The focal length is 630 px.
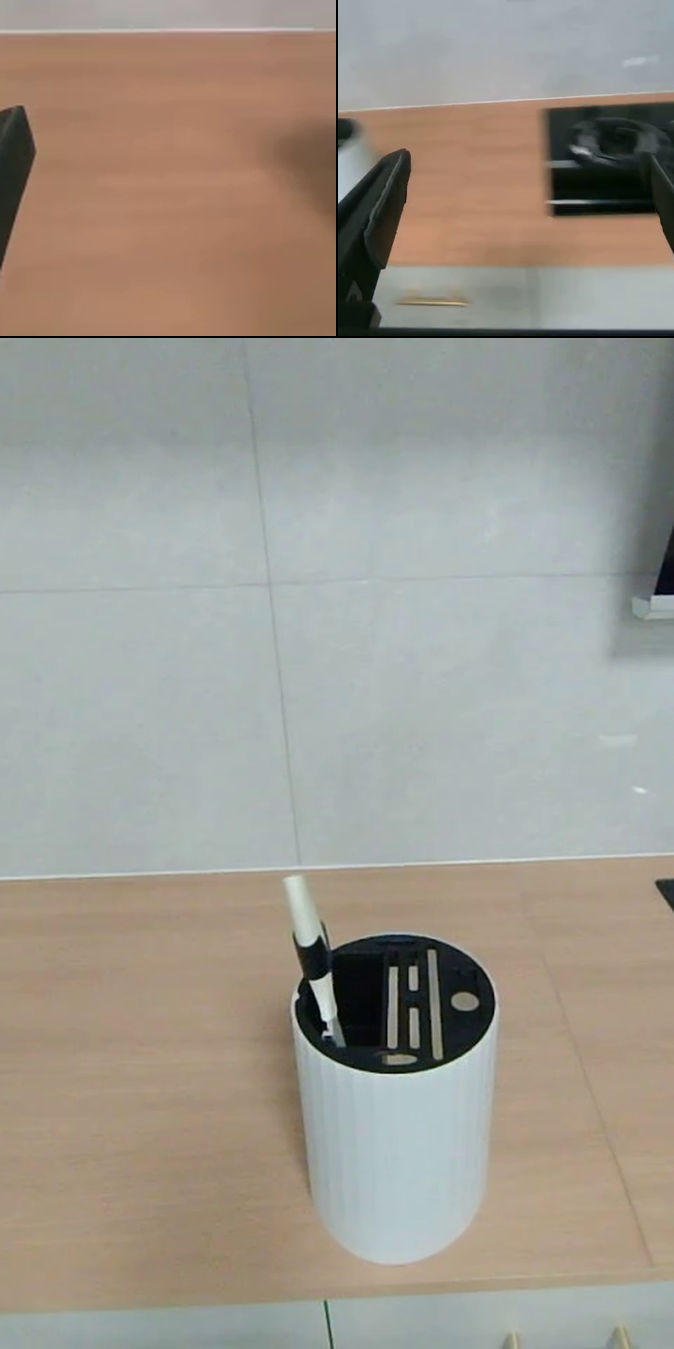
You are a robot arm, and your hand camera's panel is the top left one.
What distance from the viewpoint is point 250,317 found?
51.3 cm

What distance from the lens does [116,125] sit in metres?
0.73

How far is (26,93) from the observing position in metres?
0.77

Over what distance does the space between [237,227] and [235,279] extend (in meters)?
0.07

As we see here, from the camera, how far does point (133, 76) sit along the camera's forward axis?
826 millimetres

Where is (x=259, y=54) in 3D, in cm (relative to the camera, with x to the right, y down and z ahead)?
(13.8, -16.8, 90.4)

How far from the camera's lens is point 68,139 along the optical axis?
700mm

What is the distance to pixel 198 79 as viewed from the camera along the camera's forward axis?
828mm

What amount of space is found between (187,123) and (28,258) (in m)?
0.27

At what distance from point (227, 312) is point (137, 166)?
0.21m

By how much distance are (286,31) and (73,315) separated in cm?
63.6

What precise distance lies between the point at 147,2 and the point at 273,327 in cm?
57.0

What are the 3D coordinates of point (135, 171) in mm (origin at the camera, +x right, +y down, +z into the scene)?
(-33, 4, 659)

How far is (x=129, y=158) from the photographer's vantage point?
677 mm

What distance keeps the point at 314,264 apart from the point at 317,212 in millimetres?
75

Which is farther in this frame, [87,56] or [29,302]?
[87,56]

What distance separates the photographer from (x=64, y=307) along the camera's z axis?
512 millimetres

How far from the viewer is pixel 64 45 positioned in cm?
88.5

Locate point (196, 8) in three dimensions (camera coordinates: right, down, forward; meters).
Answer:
(0.045, -0.243, 0.934)
